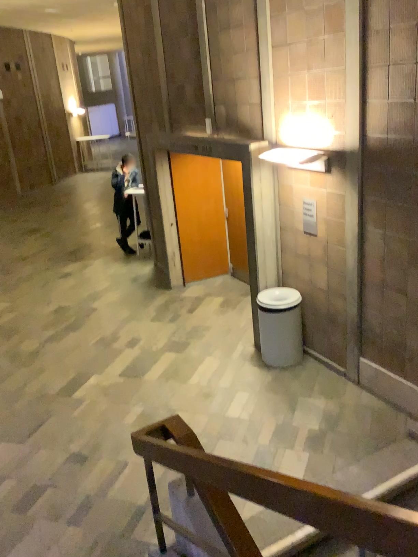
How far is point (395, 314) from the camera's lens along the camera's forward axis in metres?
4.55

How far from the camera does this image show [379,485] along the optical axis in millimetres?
3958

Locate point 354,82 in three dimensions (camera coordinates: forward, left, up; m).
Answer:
(4.26, -1.14, 1.55)

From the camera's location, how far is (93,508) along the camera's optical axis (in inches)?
157

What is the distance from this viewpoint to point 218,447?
4.51 metres

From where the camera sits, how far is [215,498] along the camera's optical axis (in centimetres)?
261

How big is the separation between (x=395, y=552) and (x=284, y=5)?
4.56m

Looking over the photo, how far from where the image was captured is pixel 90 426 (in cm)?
494

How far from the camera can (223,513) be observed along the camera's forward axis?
2.60m

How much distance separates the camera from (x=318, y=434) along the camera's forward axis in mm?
4578

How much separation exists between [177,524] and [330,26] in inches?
153

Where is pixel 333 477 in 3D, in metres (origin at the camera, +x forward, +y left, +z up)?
(4.11, -0.95, -1.52)

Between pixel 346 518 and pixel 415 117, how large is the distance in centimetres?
325

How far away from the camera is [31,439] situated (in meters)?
4.86

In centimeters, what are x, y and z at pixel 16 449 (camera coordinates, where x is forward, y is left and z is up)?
(475, 167, -149)
